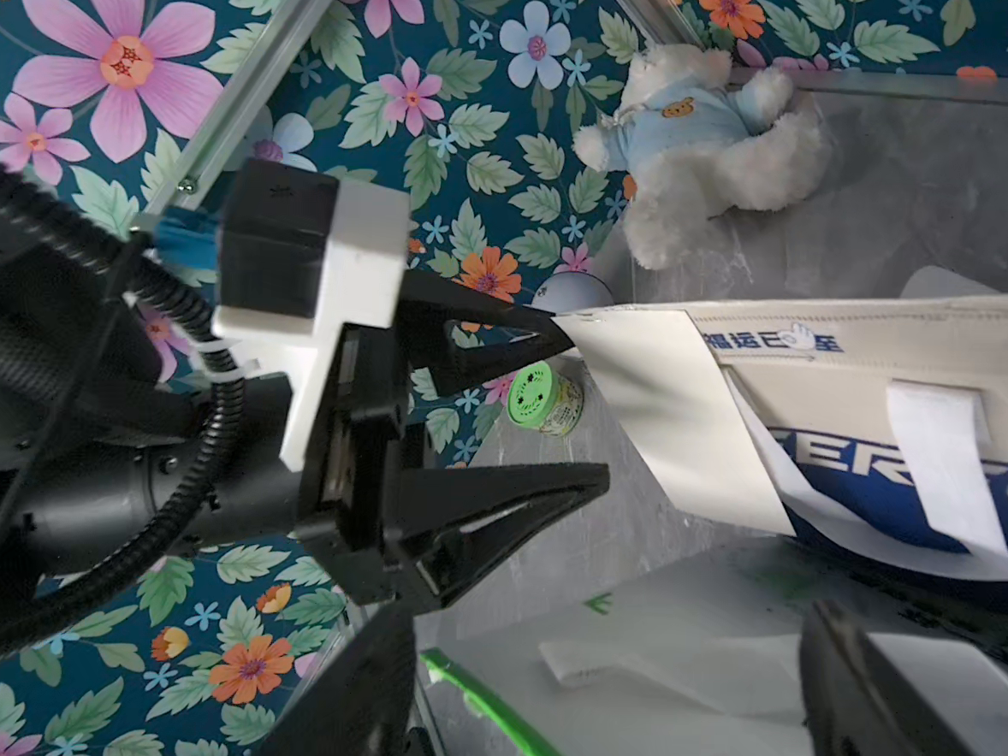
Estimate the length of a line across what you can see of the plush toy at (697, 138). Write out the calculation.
Physical span ≈ 17.0 cm
Edges: (632, 175), (792, 86)
Span in pixels = sqrt((792 - 632)^2 + (175 - 86)^2) = 183 px
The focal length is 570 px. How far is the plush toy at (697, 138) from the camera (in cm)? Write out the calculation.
Depth = focal length * physical span / span in pixels = 570 * 17.0 / 183 = 53.0 cm
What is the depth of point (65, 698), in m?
0.618
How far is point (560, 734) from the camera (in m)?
0.192
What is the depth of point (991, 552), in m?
0.218
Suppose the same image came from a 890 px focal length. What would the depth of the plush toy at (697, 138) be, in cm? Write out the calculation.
Depth = focal length * physical span / span in pixels = 890 * 17.0 / 183 = 82.7 cm
